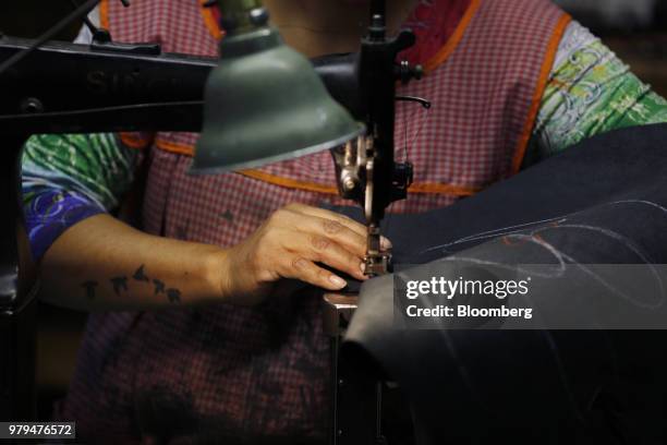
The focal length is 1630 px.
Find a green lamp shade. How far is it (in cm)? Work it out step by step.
Location: (266, 108)
Edges: (205, 117), (329, 97)
Size in the image = sqrt((329 - 205)^2 + (117 - 97)^2) = 126 px
Actual size ≈ 11.0 cm
Distance from the camera = focal length * actual size / size in the image = 1630 * 11.0 / 126 = 142.3 cm
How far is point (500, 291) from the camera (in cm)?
155.0
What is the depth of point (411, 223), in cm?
191.3
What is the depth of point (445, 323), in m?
1.50
